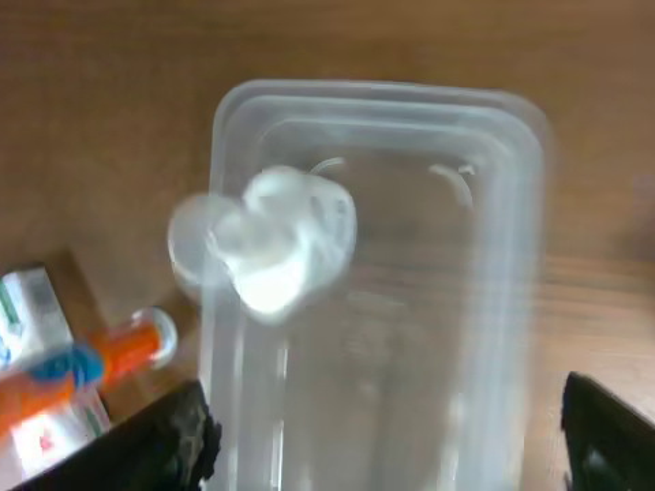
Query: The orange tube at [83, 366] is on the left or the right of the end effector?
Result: left
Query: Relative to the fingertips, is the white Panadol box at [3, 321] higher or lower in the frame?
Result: higher
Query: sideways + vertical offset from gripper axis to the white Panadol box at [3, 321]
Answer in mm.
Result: 232mm left, 89mm down
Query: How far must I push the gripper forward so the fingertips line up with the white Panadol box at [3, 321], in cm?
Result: approx. 15.9cm
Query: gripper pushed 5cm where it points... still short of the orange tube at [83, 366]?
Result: yes
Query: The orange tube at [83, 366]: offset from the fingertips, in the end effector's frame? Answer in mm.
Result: 144mm left, 77mm down, 103mm forward
